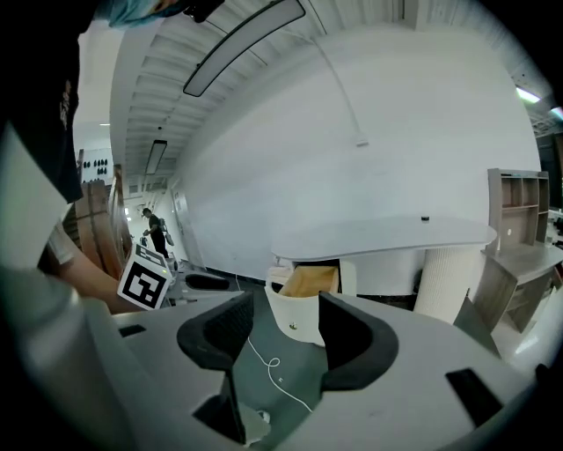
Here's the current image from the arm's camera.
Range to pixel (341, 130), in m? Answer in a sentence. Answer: From the lens, pixel (341, 130) is about 0.83 metres away.
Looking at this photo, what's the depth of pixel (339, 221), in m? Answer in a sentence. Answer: In this image, the depth of pixel (339, 221) is roughly 1.01 metres.
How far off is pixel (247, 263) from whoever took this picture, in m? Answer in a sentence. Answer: The camera is separated from pixel (247, 263) by 1.73 metres.
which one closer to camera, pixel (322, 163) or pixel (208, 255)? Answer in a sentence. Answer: Between pixel (322, 163) and pixel (208, 255), the one that comes first in depth is pixel (322, 163).
